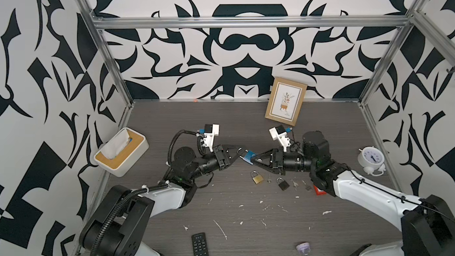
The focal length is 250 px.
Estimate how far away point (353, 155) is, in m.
1.055
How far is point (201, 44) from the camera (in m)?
1.047
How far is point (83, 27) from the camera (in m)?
0.940
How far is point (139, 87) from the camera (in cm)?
123.2
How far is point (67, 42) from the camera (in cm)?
83.4
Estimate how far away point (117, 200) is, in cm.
48.0
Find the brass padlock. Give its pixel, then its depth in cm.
(258, 179), 97.5 cm
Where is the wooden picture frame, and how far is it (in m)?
(286, 99), 1.117 m
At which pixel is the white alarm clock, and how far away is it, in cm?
(372, 159), 100.1 cm
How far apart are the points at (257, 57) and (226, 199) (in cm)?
61.9
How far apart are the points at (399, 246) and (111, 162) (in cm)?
93.2
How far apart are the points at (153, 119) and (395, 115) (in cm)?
108.6
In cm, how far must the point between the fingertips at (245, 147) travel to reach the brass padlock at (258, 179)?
24.6
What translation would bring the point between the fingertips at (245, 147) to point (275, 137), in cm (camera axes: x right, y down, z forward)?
9.2, -3.3, -1.1
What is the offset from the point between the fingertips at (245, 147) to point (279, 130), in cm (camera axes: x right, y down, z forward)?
10.4, -5.6, -0.3
